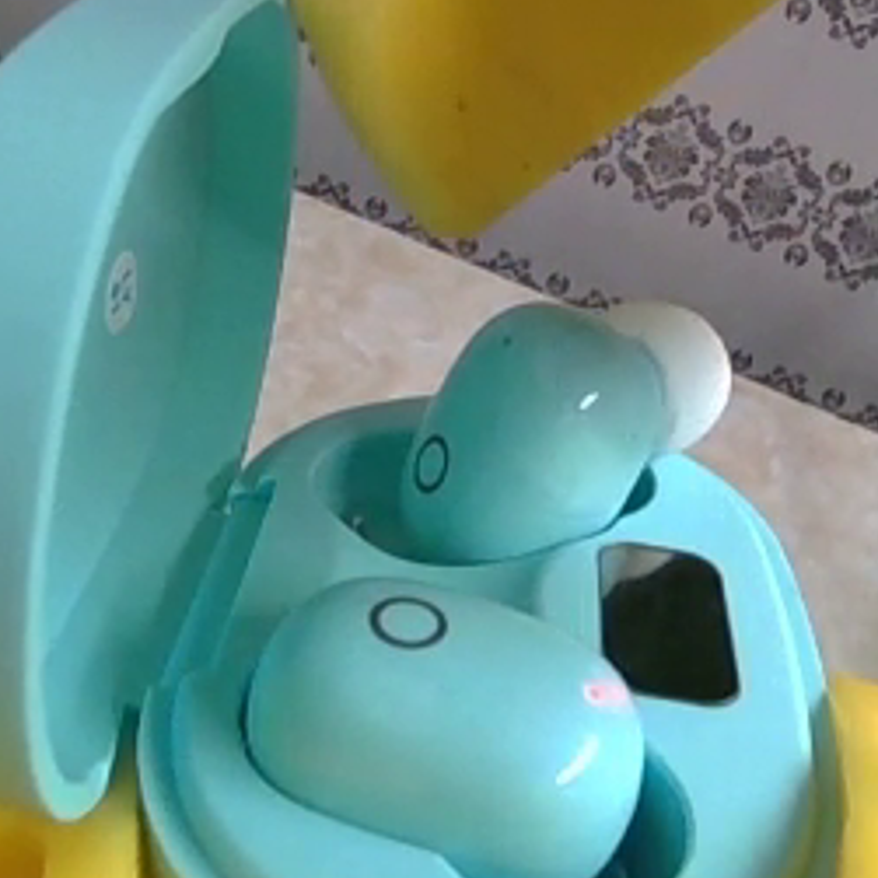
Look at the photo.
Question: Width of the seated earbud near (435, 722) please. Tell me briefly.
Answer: Width-wise, the seated earbud near (435, 722) comes in at 1.4 centimeters.

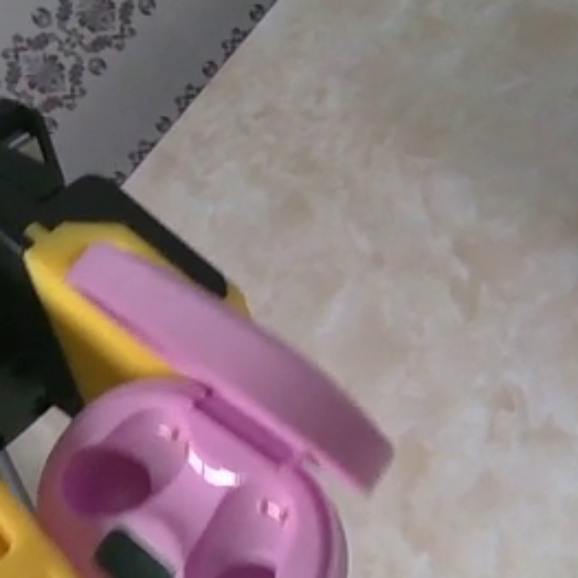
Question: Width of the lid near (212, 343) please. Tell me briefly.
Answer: Width-wise, the lid near (212, 343) comes in at 1.0 centimeters.

